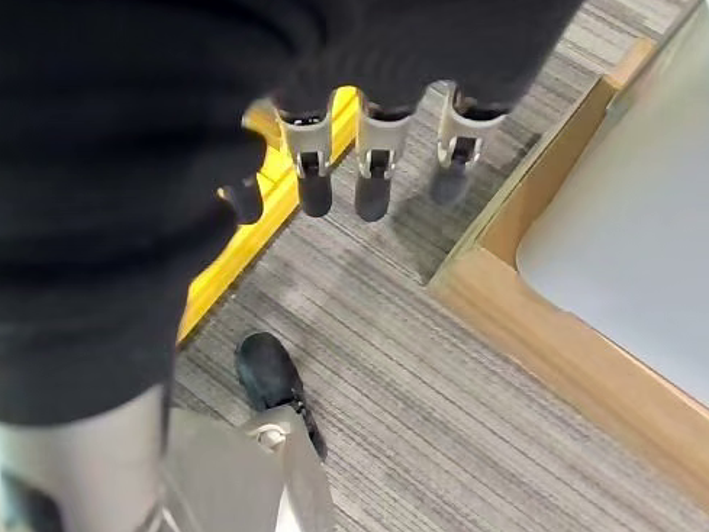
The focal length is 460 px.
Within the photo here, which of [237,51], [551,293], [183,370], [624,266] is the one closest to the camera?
[237,51]

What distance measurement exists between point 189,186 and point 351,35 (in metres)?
0.041

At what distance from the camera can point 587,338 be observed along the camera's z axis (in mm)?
550

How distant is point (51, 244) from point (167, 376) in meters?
0.047

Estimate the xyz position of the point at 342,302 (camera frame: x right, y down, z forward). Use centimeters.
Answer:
(-1.8, 5.5, 68.5)

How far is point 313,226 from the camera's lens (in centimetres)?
70.8

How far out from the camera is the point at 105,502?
0.290ft

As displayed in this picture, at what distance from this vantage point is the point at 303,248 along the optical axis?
0.696 m

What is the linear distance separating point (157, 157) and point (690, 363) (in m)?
0.560

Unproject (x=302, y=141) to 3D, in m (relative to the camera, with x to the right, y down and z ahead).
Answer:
(-0.019, -0.046, 0.167)

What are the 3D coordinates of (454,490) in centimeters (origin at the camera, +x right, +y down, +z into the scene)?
(13.4, 30.7, 64.3)

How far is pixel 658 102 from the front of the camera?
34.6cm

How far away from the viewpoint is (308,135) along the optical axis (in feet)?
0.535

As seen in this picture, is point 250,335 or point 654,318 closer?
point 654,318

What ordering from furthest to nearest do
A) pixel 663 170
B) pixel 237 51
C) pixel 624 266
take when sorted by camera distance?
1. pixel 624 266
2. pixel 663 170
3. pixel 237 51

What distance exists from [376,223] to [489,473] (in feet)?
1.280

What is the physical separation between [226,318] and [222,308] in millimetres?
16

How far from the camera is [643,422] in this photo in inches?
24.18

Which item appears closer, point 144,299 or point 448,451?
point 144,299

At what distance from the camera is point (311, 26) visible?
0.231 feet

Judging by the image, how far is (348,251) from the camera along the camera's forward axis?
0.707 m

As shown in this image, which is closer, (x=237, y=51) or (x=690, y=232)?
(x=237, y=51)

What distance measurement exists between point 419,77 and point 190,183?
0.061m
